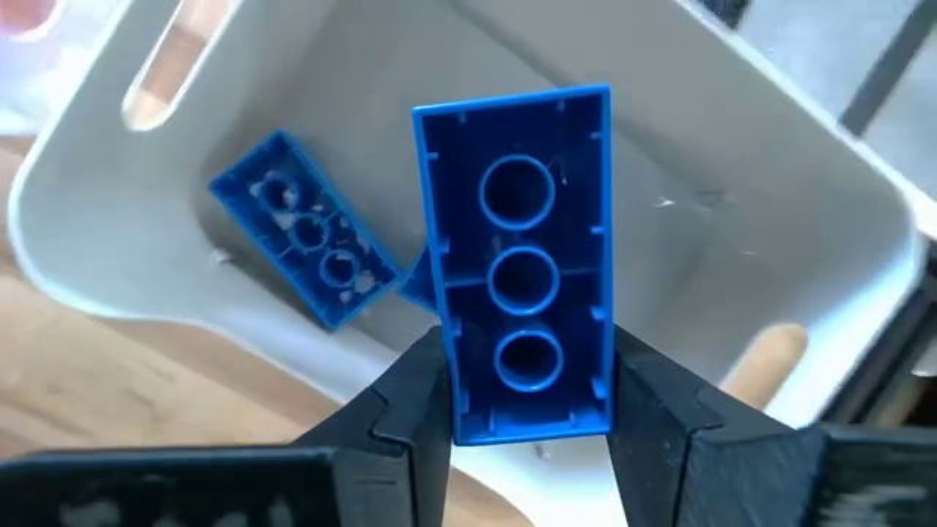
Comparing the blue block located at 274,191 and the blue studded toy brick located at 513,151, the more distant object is the blue block.
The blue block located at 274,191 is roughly 0.03 meters across.
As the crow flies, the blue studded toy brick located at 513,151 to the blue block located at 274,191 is 0.11 meters.
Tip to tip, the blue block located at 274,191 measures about 0.06 meters.
